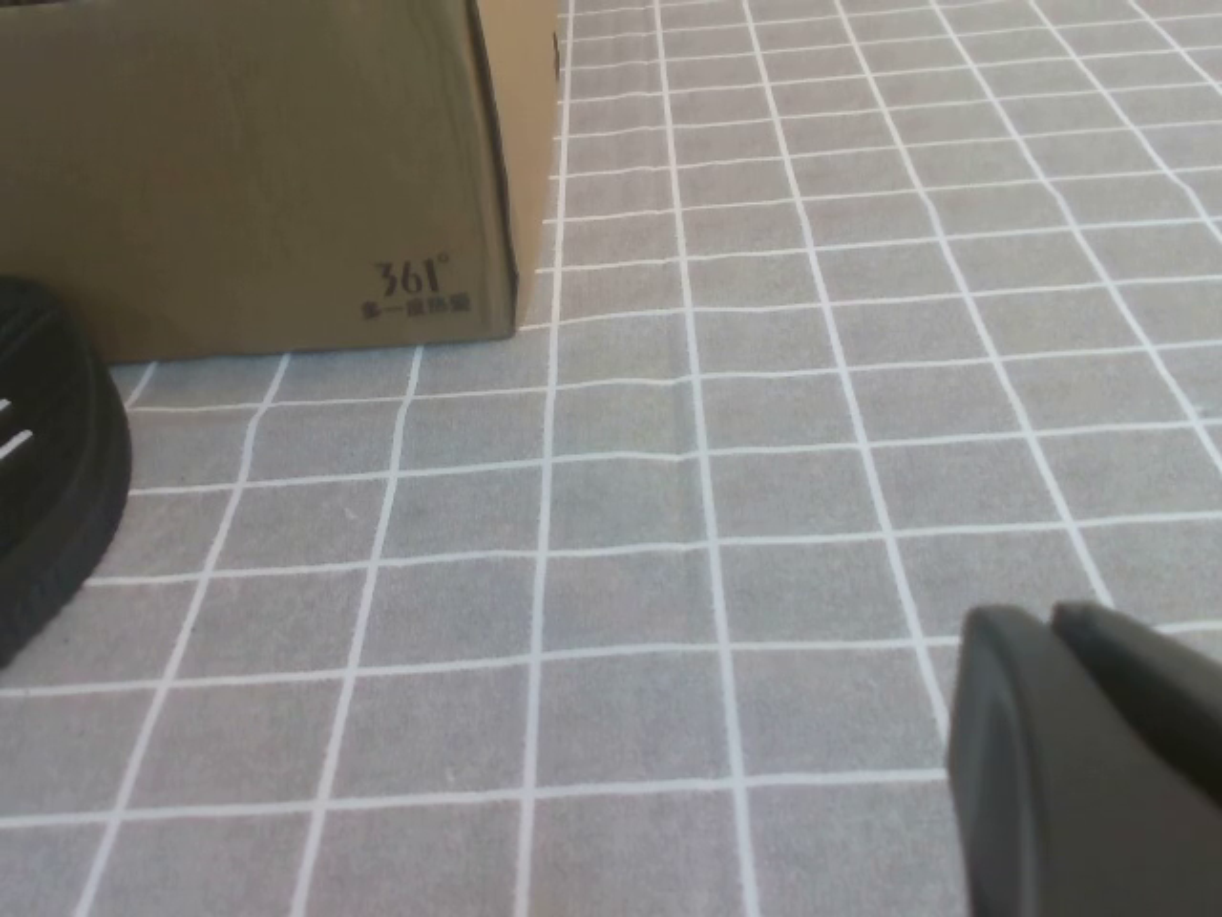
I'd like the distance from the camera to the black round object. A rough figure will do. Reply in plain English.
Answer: Measured from the camera, the black round object is 34 cm away.
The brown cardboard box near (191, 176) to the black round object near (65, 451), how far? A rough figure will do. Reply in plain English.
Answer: The black round object near (65, 451) lies at a distance from the brown cardboard box near (191, 176) of about 9 cm.
